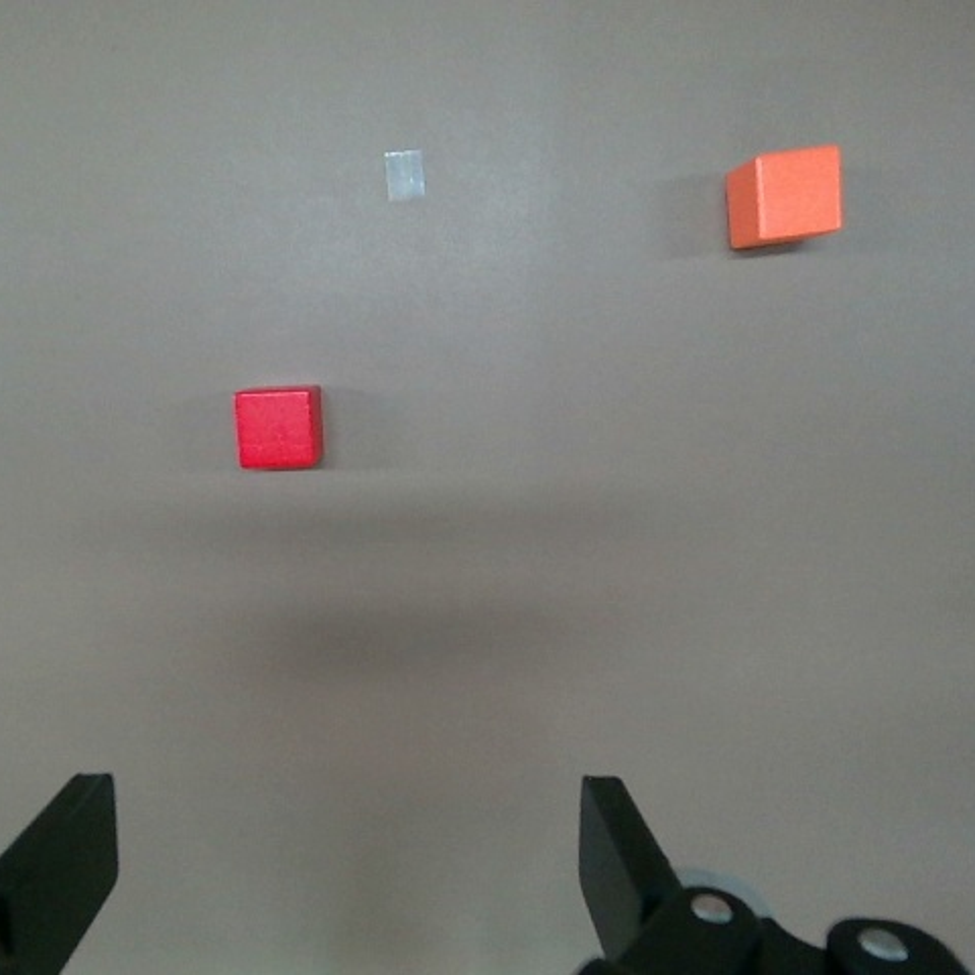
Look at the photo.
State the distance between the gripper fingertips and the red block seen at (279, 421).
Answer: 0.362 metres
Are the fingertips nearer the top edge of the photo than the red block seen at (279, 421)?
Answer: no
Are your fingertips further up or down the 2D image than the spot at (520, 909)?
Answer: up
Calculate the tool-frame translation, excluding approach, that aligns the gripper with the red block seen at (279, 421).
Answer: left 0.068 metres, then up 0.080 metres
